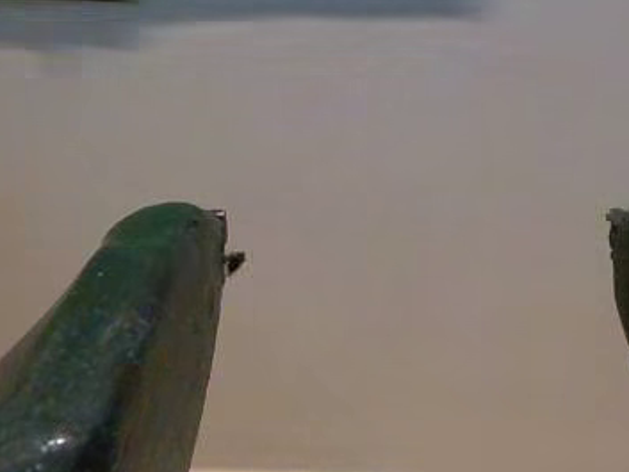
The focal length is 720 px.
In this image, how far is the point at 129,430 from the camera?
64mm

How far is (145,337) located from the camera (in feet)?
0.224

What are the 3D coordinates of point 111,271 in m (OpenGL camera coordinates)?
(-0.020, -0.003, -0.074)

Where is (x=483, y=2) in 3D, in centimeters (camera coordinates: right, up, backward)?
(9.6, 13.2, -39.3)

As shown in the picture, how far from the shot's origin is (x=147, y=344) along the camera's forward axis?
0.223ft

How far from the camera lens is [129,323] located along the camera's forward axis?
6.8cm

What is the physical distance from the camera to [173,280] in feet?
0.250

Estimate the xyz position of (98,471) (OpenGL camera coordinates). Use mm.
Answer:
(-17, -18, -60)

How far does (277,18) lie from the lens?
0.420m

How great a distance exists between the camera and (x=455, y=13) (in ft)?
1.316

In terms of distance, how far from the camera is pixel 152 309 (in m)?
0.071

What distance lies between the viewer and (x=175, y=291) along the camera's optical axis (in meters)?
0.076
